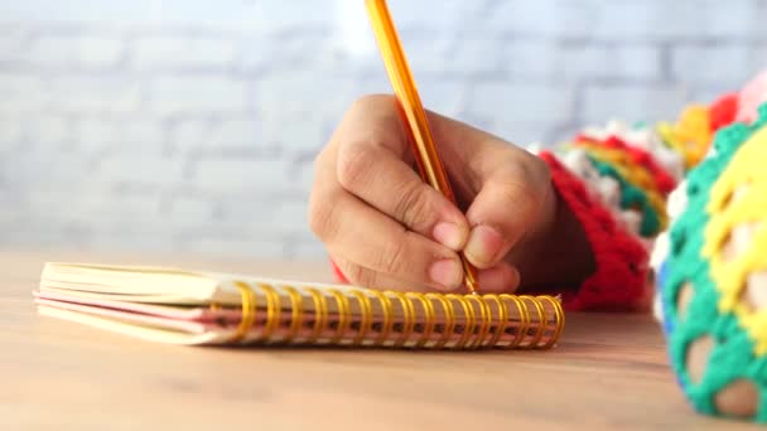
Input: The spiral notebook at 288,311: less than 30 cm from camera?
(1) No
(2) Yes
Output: 1
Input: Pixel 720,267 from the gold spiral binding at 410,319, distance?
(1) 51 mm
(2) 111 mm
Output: 2
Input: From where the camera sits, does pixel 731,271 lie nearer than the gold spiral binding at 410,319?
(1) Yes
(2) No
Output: 1
